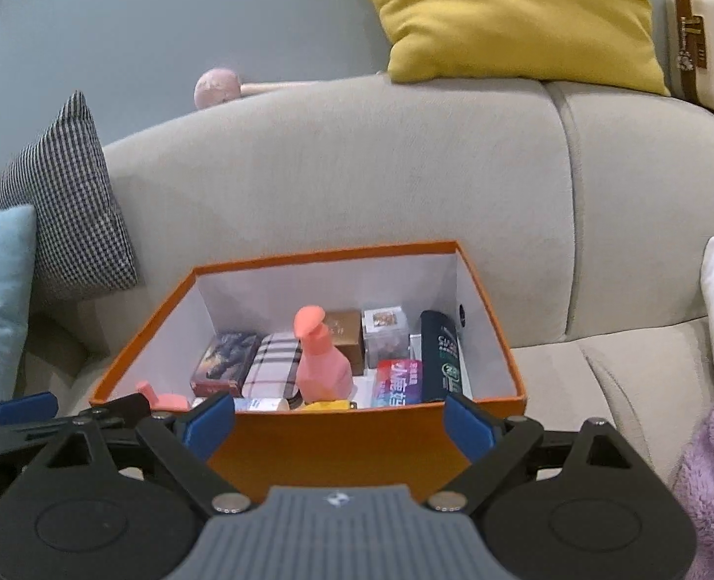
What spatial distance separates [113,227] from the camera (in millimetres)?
363

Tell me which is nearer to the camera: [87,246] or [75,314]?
[87,246]

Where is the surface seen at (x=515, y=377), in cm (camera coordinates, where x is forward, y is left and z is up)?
(19.1, -9.3, -4.9)

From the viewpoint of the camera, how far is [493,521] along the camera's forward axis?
48mm

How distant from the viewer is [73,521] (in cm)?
3.7

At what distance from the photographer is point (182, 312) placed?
0.359 m

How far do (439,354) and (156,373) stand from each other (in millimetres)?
274

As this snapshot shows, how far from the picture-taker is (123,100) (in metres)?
0.485

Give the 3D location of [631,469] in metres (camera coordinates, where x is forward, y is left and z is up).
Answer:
(0.054, -0.060, -0.037)

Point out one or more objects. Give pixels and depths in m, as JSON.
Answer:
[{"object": "red-purple pack", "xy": [398, 383], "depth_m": 0.340}, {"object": "orange box", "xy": [347, 450], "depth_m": 0.202}, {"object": "yellow cushion", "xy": [519, 27], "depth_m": 0.289}, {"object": "brown box", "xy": [347, 334], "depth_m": 0.366}, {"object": "pink-headed stick", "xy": [217, 86], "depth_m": 0.452}, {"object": "dark card box", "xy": [224, 359], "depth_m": 0.384}]

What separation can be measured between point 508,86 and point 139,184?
1.513 ft

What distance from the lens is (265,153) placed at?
1.210 feet

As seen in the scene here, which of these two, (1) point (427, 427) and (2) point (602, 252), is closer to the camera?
(1) point (427, 427)

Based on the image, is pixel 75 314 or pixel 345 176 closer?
pixel 345 176

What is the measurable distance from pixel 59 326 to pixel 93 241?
22.8cm

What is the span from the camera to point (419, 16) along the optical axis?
1.041ft

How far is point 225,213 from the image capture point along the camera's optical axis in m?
0.386

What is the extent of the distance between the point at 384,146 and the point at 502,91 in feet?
0.511
